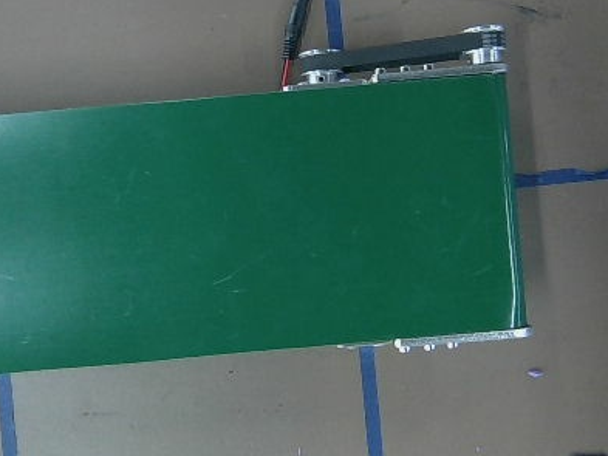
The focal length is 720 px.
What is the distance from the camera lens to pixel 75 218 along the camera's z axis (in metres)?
0.415

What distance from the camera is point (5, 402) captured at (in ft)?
1.581

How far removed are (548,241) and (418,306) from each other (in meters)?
0.129

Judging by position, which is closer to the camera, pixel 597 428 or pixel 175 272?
pixel 175 272

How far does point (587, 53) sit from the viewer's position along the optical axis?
1.611 feet

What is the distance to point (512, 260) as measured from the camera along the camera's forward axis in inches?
16.77

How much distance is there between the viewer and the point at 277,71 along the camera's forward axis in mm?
482

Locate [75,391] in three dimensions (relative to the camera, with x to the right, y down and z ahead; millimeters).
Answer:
(-154, 111, 483)

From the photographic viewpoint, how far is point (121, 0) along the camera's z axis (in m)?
0.476

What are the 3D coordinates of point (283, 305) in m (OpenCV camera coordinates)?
(-0.012, 0.045, 0.419)

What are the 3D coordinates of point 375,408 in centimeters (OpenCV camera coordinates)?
(4.8, 12.3, 49.2)

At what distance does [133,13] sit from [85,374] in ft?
0.808

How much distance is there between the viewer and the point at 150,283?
417mm

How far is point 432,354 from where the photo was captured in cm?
49.3

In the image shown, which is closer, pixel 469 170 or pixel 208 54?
pixel 469 170

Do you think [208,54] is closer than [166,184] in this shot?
No

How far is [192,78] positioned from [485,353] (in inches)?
10.78

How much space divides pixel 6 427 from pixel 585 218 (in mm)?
418

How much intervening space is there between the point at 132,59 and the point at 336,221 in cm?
18.3

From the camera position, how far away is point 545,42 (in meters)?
0.489

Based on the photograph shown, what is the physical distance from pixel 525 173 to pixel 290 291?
0.190m
